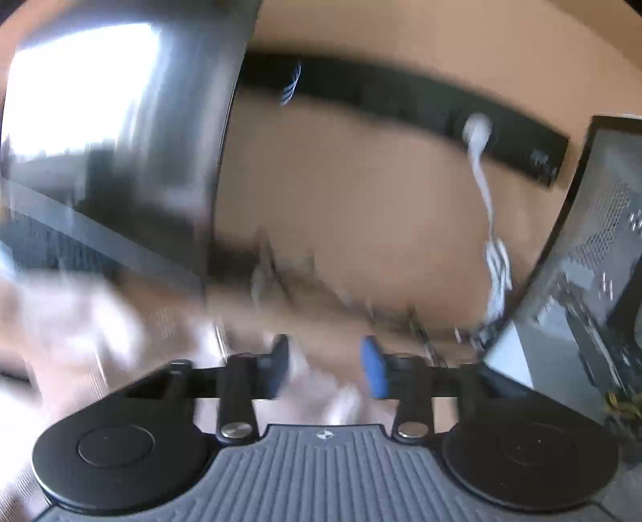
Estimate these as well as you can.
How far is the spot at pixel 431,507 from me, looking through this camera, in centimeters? 3.5 centimeters.
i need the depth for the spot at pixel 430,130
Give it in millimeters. 298 millimeters.
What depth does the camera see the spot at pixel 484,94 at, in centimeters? 26.0 centimeters.
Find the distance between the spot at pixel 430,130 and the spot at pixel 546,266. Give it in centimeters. 21.0 centimeters.
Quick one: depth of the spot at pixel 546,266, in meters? 0.286 meters.
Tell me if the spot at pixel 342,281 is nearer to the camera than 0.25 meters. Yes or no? No.
